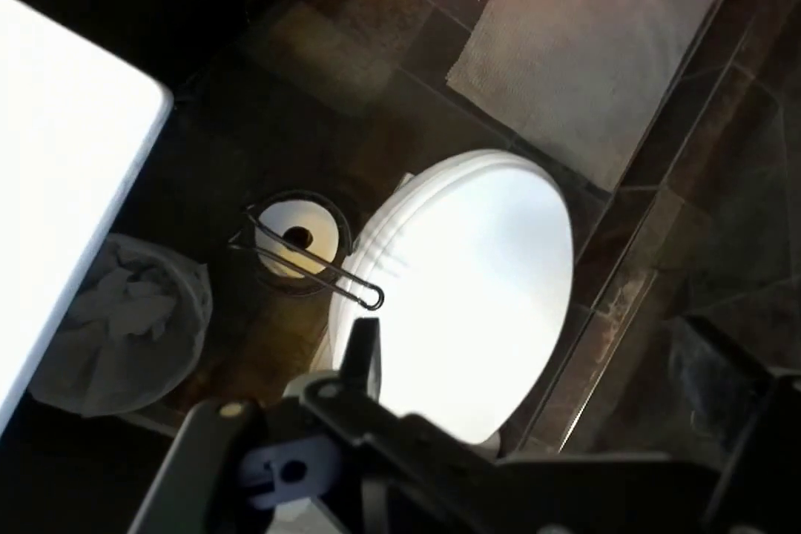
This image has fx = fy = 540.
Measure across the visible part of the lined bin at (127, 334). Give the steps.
True size ≈ 27.7 cm
Opposite edges: (90, 416), (175, 252)
Size in pixels = √((175 − 90)² + (416 − 252)²) = 185 px
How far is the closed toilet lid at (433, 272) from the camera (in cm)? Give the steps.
True size ≈ 36.0 cm
Opposite edges: (361, 236), (558, 335)
Size in pixels = √((558 − 361)² + (335 − 236)²) = 220 px
Depth = focal length × true size ÷ size in pixels = 540 × 36.0 ÷ 220 = 88.4 cm
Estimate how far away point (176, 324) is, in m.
1.021
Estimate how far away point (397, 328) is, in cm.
81.4
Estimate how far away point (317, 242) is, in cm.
89.6
